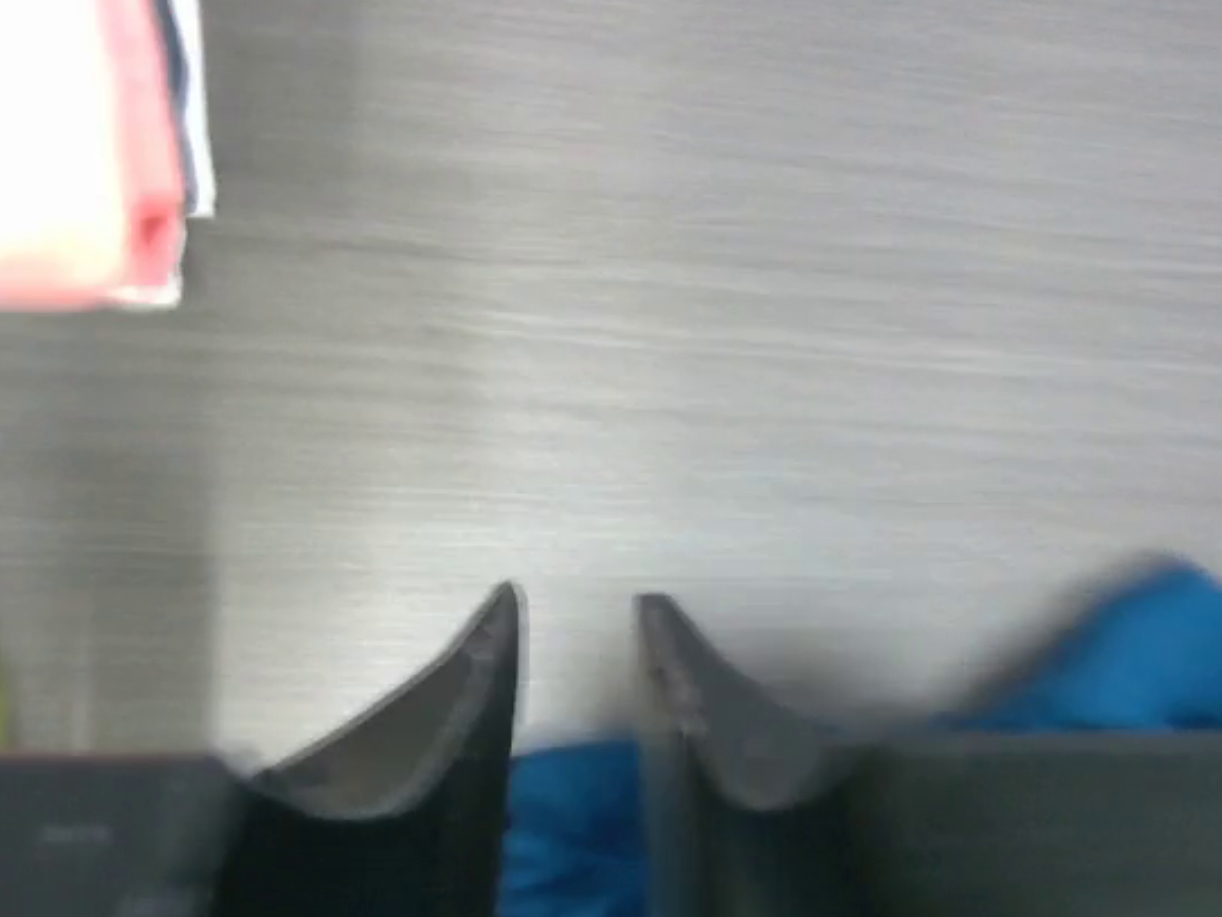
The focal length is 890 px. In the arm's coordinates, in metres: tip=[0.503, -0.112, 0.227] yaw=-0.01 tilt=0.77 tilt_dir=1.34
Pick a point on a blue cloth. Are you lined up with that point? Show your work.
Blue cloth: pixel (1173, 653)
Where the gripper would land if lowered straight down: (480, 467)
Gap right in the picture ≈ 0.328 m
Gap up in the picture ≈ -0.097 m
Picture right, in the arm's axes = (cos(yaw), sin(yaw)) = (cos(-0.01), sin(-0.01)) = (1.000, -0.010)
Picture up, in the arm's axes = (-sin(yaw), cos(yaw)) = (0.010, 1.000)
Move = gap right · picture right + gap up · picture up = 0.328 · (1.000, -0.010) + (-0.097) · (0.010, 1.000) = (0.327, -0.100) m
Goal = tip + move = (0.503, -0.112) + (0.327, -0.100) = (0.830, -0.212) m
Length of the move = √(0.327² + (-0.100)²) = 0.342 m
Lined up (within 0.02 m)? 0.342 ≥ 0.02, so no
